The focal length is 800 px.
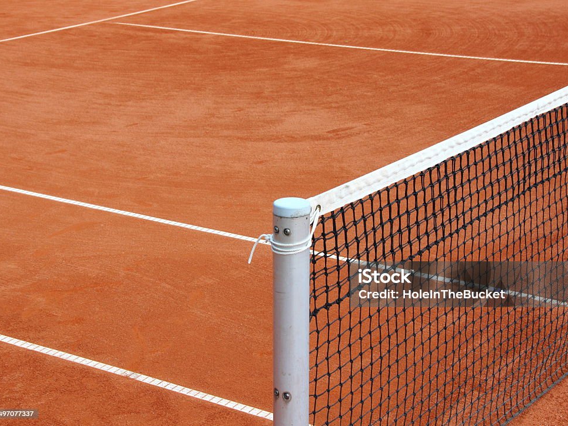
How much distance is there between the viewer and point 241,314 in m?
7.30

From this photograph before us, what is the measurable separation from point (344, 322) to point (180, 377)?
5.13 feet

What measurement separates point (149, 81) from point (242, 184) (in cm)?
606

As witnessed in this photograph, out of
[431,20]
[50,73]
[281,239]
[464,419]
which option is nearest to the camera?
[281,239]

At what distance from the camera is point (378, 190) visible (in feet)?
14.3

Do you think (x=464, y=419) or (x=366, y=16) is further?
(x=366, y=16)

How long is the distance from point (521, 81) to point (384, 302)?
9.83 meters

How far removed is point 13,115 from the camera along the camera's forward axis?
13680mm

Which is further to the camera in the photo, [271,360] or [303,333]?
[271,360]

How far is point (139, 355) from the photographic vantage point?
6663 mm

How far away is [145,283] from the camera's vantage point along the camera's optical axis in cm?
790

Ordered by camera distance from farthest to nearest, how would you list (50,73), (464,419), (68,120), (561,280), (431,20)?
1. (431,20)
2. (50,73)
3. (68,120)
4. (561,280)
5. (464,419)

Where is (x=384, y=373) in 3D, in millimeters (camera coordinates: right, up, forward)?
(794, -1270, 6290)

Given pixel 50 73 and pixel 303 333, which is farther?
pixel 50 73

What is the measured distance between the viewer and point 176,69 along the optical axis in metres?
16.6

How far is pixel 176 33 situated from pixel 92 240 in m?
12.2

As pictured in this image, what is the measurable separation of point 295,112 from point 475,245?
5944 millimetres

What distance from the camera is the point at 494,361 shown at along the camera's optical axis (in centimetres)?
629

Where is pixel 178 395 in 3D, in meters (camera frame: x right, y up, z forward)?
(-0.81, -1.40, 6.12)

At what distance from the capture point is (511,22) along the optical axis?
21.2 m

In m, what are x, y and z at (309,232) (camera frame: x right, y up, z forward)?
(0.11, -0.09, 3.57)

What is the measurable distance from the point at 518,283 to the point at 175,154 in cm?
582

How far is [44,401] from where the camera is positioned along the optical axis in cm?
607
